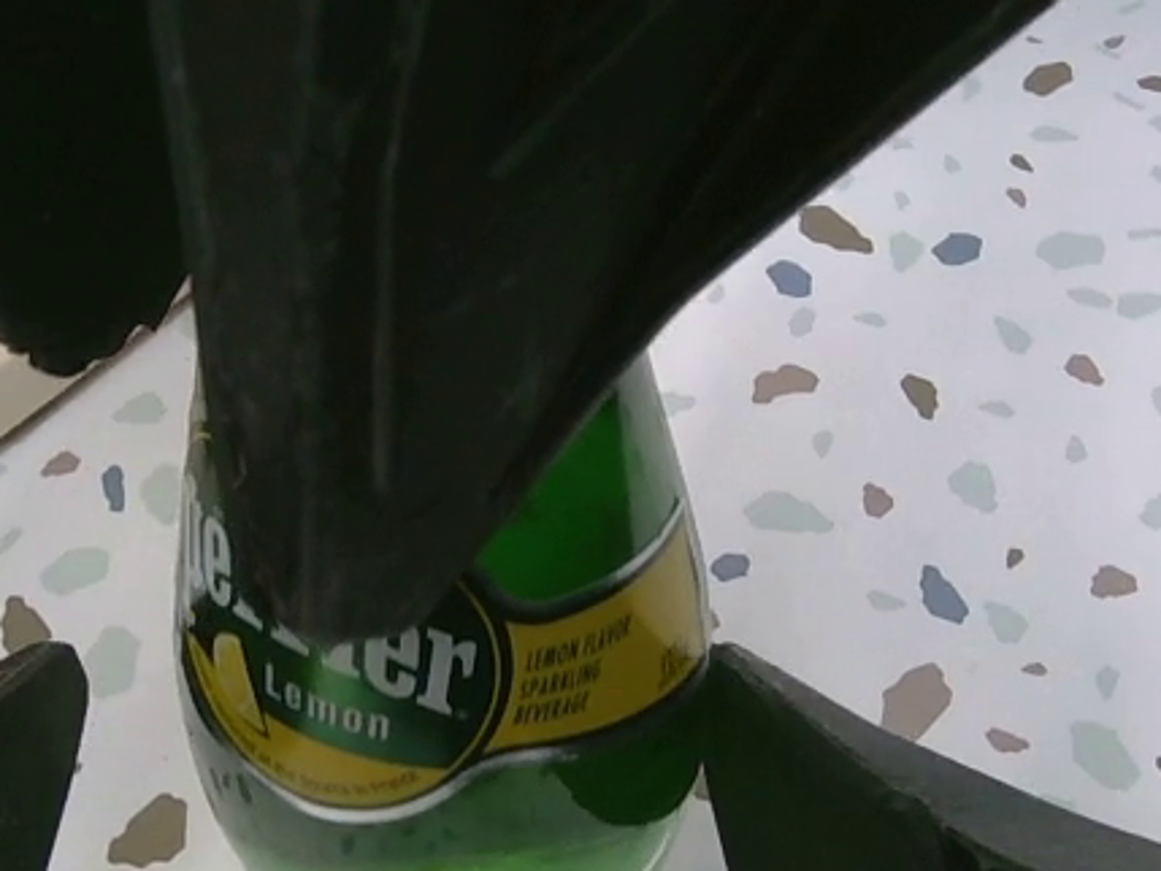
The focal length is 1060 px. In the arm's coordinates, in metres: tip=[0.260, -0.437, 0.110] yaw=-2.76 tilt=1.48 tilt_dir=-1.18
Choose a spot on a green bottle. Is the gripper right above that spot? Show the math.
Green bottle: at (447, 796)
Going straight down, the gripper lands at: (386, 669)
Offset right in the picture ≈ 0.012 m
Offset up in the picture ≈ -0.031 m
Picture right, in the arm's axes = (cos(yaw), sin(yaw)) = (cos(-2.76), sin(-2.76)) = (-0.928, -0.372)
Picture up, in the arm's axes = (-sin(yaw), cos(yaw)) = (0.372, -0.928)
Move = offset right × picture right + offset up × picture up = 0.012 × (-0.928, -0.372) + (-0.031) × (0.372, -0.928) = (-0.023, 0.024) m
Goal = tip + move = (0.260, -0.437) + (-0.023, 0.024) = (0.237, -0.413) m
Distance to move = √((-0.023)² + 0.024²) = 0.033 m
Lined up (within 0.02 m)? 0.033 ≥ 0.02, so no
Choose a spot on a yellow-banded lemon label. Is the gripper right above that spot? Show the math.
Yellow-banded lemon label: at (377, 723)
Going straight down, the gripper lands at: (386, 669)
Offset right in the picture ≈ 0.007 m
Offset up in the picture ≈ -0.028 m
Picture right, in the arm's axes = (cos(yaw), sin(yaw)) = (cos(-2.76), sin(-2.76)) = (-0.928, -0.372)
Picture up, in the arm's axes = (-sin(yaw), cos(yaw)) = (0.372, -0.928)
Move = offset right × picture right + offset up × picture up = 0.007 × (-0.928, -0.372) + (-0.028) × (0.372, -0.928) = (-0.017, 0.023) m
Goal = tip + move = (0.260, -0.437) + (-0.017, 0.023) = (0.243, -0.414) m
Distance to move = √((-0.017)² + 0.023²) = 0.029 m
Lined up (within 0.02 m)? 0.029 ≥ 0.02, so no
